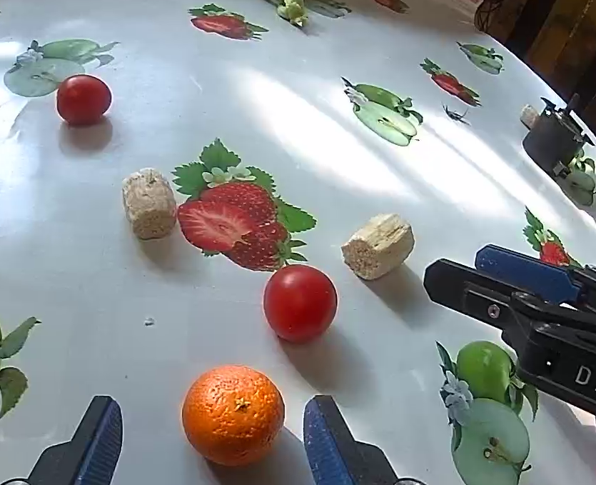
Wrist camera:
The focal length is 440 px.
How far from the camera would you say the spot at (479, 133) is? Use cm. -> 41.6
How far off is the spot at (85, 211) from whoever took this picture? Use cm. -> 20.2
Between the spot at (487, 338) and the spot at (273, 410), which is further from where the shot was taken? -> spot at (487, 338)
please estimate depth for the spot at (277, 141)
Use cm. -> 28.6
